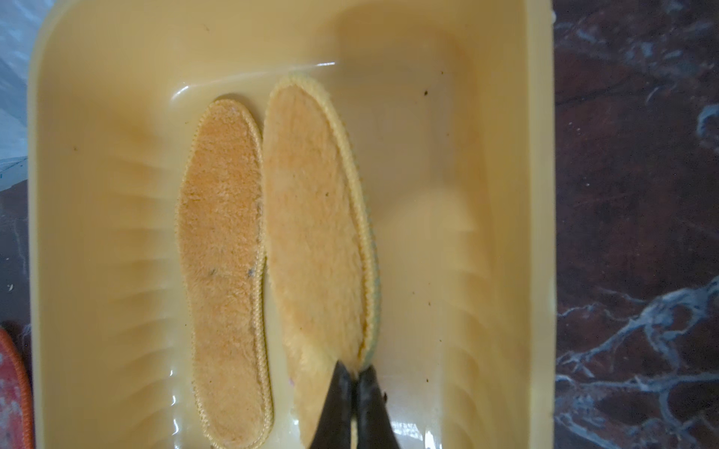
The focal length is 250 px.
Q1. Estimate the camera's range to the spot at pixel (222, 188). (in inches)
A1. 7.2 inches.

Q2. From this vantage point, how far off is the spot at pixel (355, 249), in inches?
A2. 3.2 inches.

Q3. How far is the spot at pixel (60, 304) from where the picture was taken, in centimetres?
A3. 14.5 centimetres.

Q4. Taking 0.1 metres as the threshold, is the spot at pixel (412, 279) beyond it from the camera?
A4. Yes.

